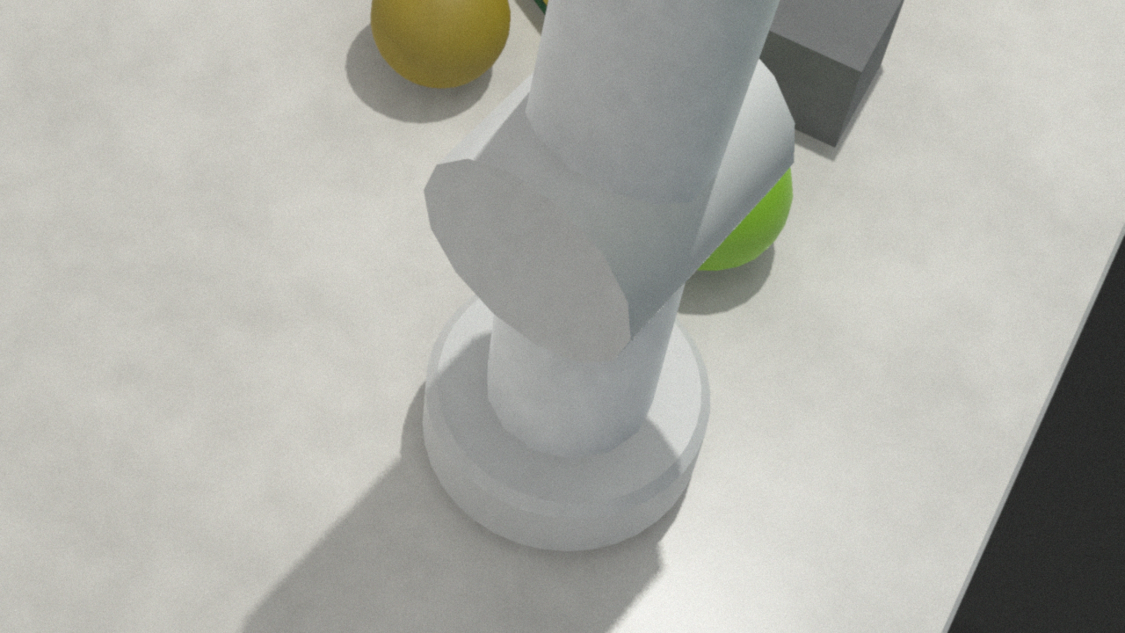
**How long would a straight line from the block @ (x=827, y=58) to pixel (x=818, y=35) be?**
11 millimeters

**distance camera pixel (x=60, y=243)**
818 millimeters

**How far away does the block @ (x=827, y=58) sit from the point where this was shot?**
837 millimeters

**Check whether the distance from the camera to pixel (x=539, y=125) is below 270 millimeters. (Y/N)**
N

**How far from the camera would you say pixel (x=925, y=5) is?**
922 millimeters

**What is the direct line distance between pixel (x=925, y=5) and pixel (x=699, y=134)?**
364 millimeters

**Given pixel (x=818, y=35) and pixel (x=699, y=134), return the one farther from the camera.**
pixel (x=818, y=35)

